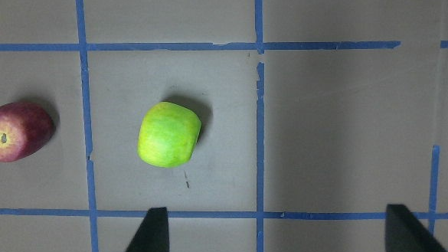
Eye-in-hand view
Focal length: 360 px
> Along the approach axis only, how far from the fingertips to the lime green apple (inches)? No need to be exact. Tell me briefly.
10 inches or so.
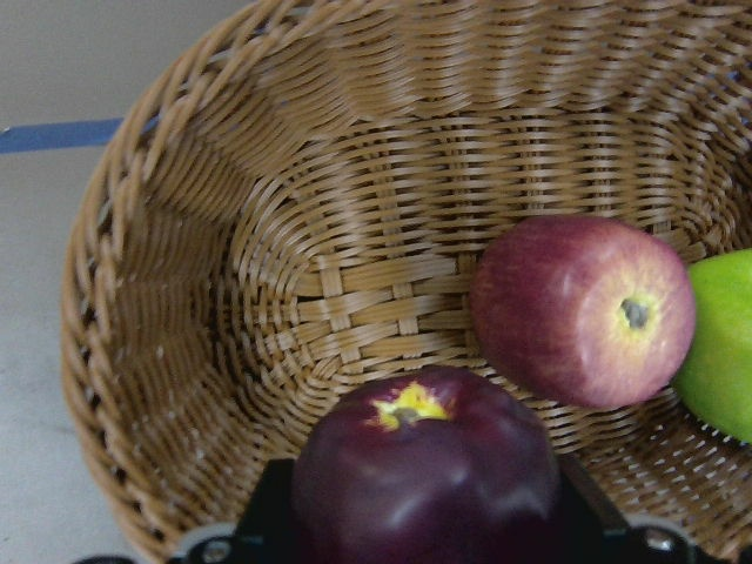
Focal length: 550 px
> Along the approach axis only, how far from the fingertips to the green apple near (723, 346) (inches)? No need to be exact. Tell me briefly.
2 inches or so.
